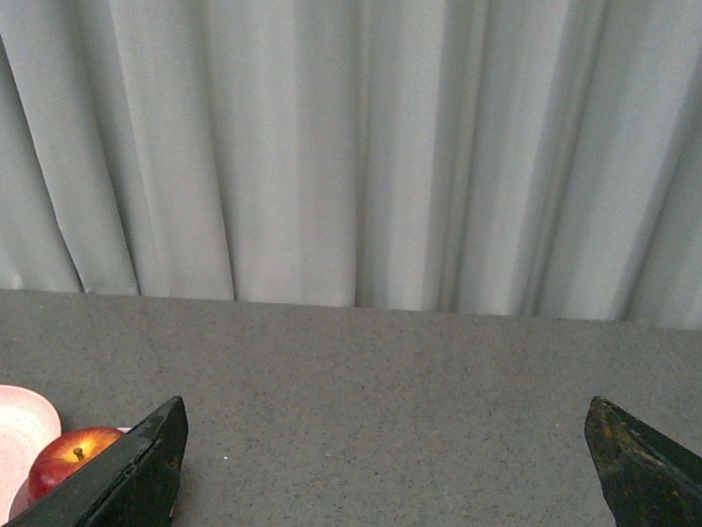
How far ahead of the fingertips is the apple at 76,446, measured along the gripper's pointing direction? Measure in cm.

17.6cm.

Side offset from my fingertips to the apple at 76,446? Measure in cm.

Left 19.9cm.

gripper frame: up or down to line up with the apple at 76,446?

Down.

